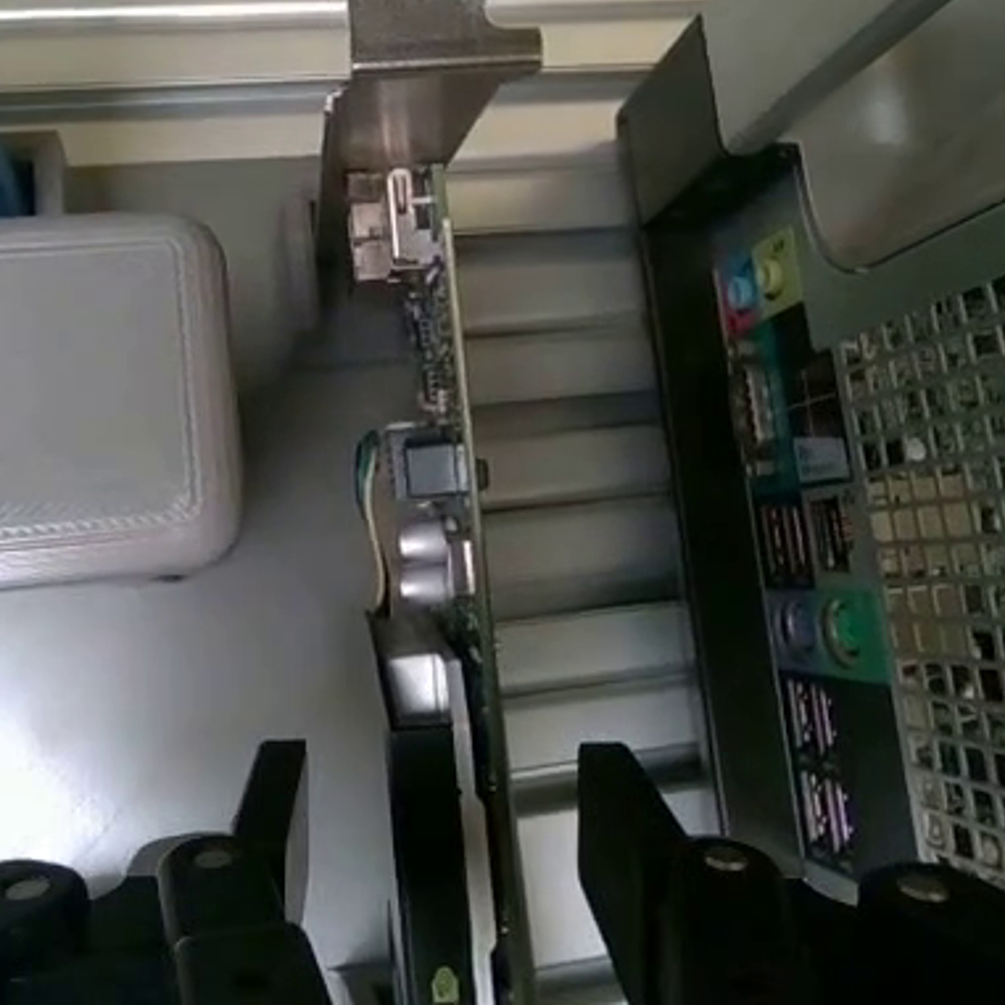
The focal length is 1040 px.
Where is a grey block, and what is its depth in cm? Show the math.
Pixel: (48, 399)
Edges: (29, 220), (55, 583)
Span in the image = √((55 − 29)² + (583 − 220)²) = 364 px
Physical span ≈ 2.7 cm
Depth = focal length × physical span / span in the image = 1040 × 2.7 / 364 = 7.7 cm
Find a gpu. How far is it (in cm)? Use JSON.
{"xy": [439, 505], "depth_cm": 14.1}
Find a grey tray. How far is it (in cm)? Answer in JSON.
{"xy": [54, 795], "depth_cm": 19.9}
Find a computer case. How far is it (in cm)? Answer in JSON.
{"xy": [790, 265], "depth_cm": 19.9}
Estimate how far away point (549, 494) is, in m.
0.230
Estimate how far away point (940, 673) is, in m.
0.165
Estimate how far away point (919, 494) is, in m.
0.166
